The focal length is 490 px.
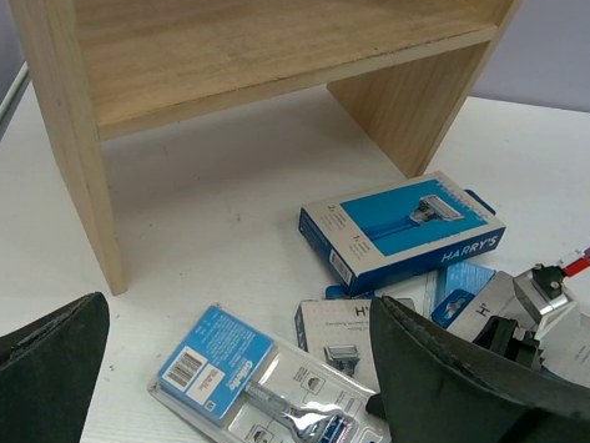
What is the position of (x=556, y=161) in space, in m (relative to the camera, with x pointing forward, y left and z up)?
(0.710, -0.362, 0.082)

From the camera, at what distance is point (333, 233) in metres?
0.51

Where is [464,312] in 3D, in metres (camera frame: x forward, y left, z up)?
(0.459, -0.155, -0.084)

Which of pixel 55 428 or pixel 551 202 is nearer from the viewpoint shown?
pixel 55 428

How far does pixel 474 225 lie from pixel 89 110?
402 millimetres

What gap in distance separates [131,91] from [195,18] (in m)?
0.10

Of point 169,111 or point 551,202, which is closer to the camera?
point 169,111

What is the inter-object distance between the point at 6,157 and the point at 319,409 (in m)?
0.44

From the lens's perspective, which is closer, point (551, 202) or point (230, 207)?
point (230, 207)

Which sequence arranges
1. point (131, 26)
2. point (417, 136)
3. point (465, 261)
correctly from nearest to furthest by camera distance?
point (131, 26) < point (465, 261) < point (417, 136)

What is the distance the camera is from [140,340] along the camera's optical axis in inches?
17.41

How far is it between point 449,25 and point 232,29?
19.7cm

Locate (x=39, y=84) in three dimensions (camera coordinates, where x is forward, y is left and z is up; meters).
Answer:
(0.405, 0.217, 0.117)

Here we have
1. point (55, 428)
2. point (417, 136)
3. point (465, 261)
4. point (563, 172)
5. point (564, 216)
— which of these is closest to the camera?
point (55, 428)

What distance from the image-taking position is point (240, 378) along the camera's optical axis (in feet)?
1.31

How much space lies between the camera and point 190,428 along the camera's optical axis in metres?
0.40

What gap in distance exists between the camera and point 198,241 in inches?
20.53

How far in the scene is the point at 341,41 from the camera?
0.41 m

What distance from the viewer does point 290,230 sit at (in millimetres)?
553

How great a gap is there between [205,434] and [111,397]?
88 millimetres

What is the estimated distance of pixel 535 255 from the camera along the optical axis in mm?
594

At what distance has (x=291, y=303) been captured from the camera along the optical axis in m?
0.49

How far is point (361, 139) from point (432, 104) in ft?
0.41
